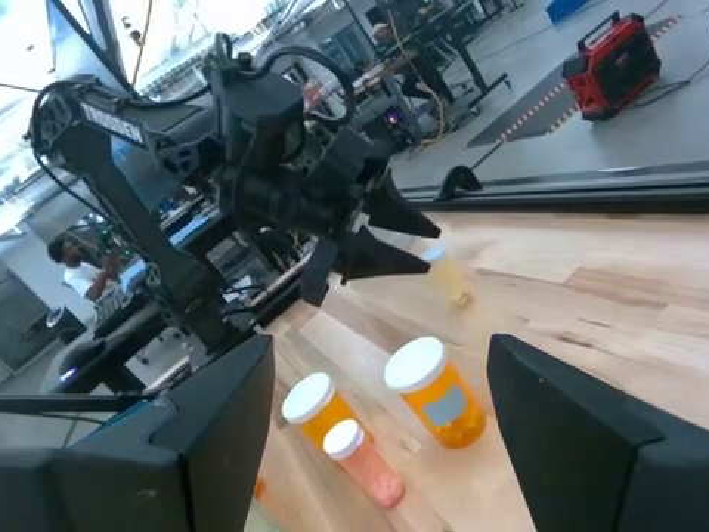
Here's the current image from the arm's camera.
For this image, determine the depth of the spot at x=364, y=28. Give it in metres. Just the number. 4.53
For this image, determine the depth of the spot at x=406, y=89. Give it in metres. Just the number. 4.69
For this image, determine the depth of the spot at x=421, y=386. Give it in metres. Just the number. 0.31
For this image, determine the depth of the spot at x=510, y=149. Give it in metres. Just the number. 3.52
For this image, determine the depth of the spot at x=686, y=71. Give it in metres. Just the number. 2.78
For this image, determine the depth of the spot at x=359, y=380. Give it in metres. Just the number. 0.47
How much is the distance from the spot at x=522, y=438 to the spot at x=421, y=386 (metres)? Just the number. 0.22
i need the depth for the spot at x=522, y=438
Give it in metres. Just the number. 0.09
